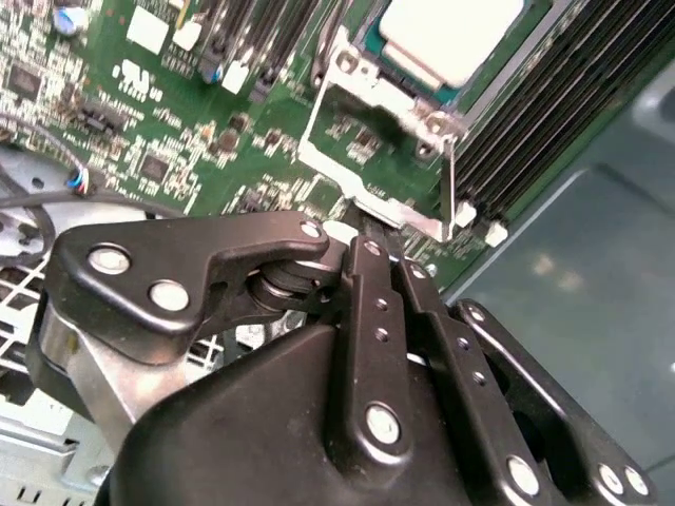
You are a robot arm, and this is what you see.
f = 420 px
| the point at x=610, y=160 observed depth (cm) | 18 |
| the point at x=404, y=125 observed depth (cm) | 18 |
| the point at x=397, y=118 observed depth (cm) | 18 |
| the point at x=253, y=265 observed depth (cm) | 10 |
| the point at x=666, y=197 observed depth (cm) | 15 |
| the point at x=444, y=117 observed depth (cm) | 18 |
